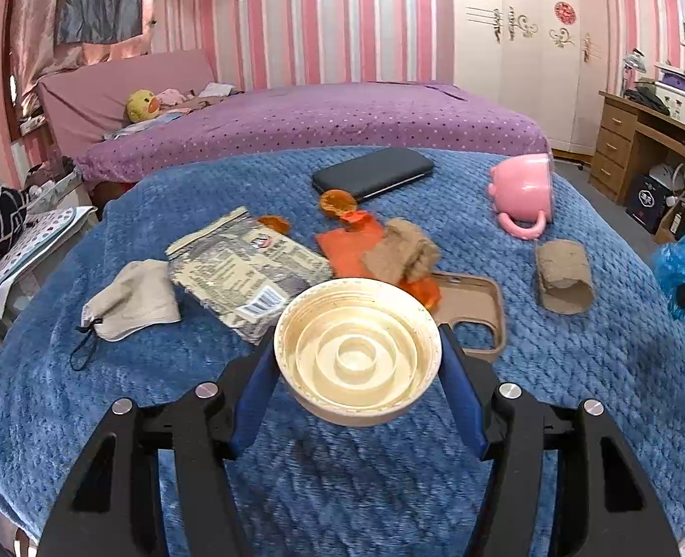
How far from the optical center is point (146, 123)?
1.268 m

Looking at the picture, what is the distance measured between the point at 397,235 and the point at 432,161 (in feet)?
0.781

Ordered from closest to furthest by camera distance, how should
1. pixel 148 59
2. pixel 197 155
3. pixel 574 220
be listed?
1. pixel 574 220
2. pixel 197 155
3. pixel 148 59

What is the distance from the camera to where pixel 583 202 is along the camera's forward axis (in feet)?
1.030

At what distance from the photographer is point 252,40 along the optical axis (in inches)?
84.91

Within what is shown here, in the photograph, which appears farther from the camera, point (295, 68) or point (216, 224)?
point (295, 68)

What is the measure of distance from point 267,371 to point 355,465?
77 mm

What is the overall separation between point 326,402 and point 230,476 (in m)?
0.084

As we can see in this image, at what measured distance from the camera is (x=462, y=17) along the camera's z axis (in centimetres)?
148.2

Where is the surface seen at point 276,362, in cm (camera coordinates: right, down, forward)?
(-2.3, 2.9, 10.1)

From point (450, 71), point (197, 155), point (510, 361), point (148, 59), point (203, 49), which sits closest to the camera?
point (510, 361)

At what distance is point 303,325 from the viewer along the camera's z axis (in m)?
0.112

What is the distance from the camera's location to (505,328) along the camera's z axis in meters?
0.173

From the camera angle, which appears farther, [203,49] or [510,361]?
[203,49]

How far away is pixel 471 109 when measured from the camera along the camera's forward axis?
0.935 m

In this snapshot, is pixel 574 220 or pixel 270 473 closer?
pixel 270 473

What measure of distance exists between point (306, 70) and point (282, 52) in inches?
12.41

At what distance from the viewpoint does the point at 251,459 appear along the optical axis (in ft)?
0.422

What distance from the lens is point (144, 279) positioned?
0.209m

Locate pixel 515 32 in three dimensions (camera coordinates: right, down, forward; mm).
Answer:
(1312, -1866, 1471)

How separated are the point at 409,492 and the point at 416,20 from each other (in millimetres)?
3107

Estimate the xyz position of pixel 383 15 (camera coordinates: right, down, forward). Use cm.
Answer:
(33.8, -235.2, 196.1)

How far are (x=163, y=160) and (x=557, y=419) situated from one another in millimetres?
1289
